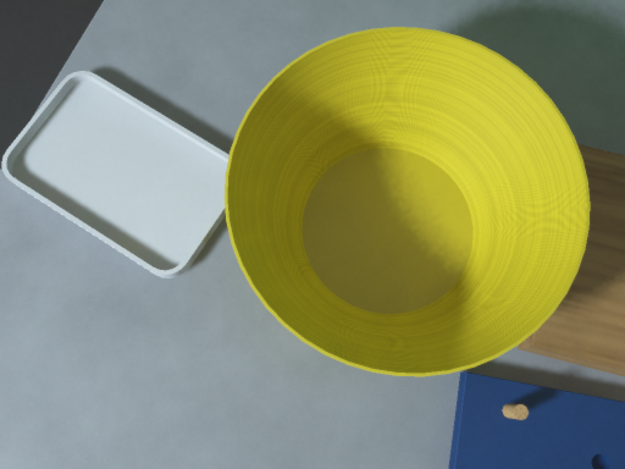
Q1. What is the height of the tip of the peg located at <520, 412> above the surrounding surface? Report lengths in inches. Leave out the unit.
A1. 0.8

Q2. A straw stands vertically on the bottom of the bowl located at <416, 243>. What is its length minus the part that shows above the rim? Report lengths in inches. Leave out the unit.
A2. 3.4

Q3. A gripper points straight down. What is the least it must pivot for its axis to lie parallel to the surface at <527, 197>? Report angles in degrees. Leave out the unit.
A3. 25

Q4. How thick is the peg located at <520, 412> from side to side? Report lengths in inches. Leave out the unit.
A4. 0.3

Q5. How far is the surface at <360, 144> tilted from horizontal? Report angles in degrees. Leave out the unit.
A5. 62

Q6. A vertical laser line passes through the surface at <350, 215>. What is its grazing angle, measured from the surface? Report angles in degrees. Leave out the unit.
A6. 90

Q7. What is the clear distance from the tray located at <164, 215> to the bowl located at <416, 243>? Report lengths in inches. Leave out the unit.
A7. 1.5

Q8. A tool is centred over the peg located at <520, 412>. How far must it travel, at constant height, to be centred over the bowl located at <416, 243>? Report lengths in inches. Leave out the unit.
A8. 5.5

